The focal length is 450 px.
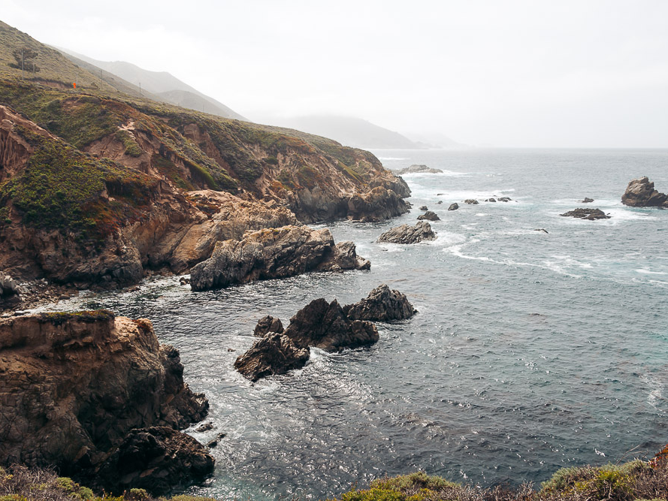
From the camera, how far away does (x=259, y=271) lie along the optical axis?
66.1 metres

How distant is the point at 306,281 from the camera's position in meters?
64.9

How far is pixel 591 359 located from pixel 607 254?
45492 mm

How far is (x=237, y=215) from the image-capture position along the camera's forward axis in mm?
76756

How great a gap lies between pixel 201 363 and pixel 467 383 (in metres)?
22.6

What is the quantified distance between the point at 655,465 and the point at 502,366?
59.8 feet

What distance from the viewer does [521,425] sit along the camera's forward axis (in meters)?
31.6

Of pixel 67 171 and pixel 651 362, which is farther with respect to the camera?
pixel 67 171

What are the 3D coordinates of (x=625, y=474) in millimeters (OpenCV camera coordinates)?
(12971, 9976, 20474)

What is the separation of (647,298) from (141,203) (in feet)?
230

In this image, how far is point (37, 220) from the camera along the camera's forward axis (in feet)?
192

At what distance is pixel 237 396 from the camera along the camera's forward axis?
3467 cm

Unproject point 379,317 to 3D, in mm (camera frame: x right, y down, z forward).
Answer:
(4902, 7320, 49729)

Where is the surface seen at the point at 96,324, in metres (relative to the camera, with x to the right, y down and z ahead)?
(-14.39, 4.47, 27.22)

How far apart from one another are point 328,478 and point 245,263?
42033 millimetres

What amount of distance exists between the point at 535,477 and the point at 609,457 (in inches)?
218

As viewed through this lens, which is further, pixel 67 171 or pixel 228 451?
pixel 67 171

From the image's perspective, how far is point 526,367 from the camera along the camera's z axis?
39580 millimetres

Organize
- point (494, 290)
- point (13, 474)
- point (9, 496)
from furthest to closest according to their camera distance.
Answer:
point (494, 290) > point (13, 474) > point (9, 496)

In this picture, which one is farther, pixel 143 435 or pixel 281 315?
pixel 281 315

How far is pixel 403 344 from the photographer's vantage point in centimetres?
4442

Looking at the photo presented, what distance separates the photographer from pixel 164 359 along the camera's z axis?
31.3m

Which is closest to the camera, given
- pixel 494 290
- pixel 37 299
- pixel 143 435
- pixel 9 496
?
pixel 9 496
